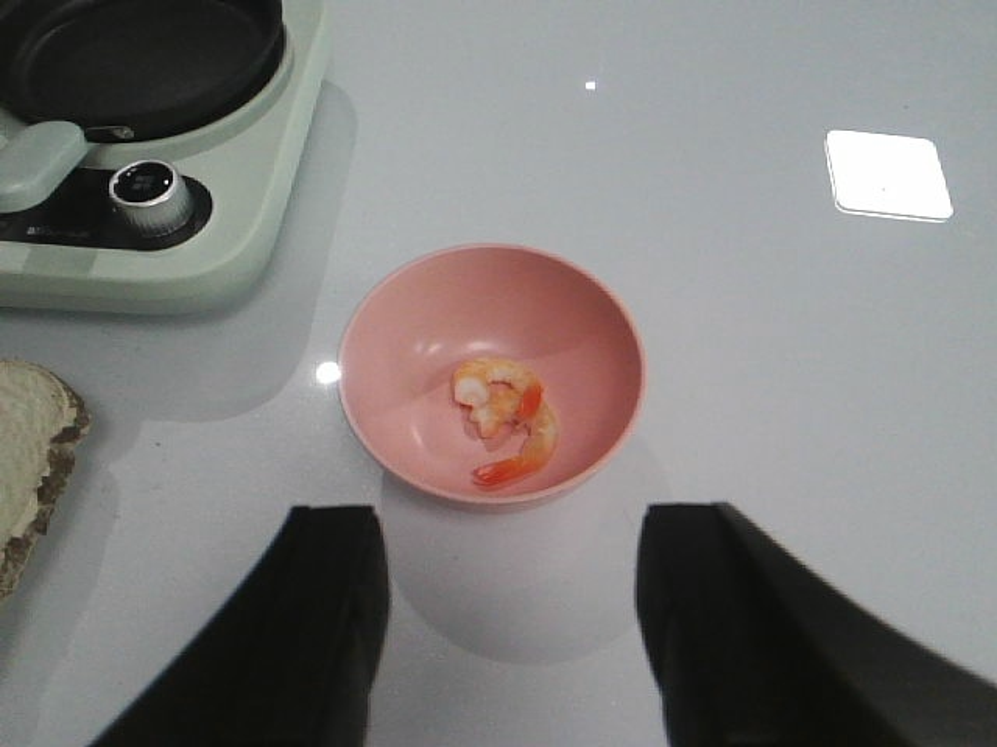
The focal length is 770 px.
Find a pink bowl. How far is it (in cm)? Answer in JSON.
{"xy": [458, 304], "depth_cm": 37.9}
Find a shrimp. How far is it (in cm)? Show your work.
Pixel: (538, 447)
Edges: (490, 486), (555, 421)
Span in the image = √((555 − 490)² + (486 − 421)²) = 92 px
Real span ≈ 4.3 cm
Depth = focal length × real span ÷ span in the image = 770 × 4.3 ÷ 92 = 36.0 cm
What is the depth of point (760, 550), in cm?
9.4
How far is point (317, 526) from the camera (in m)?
0.102
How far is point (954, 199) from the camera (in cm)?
48.0
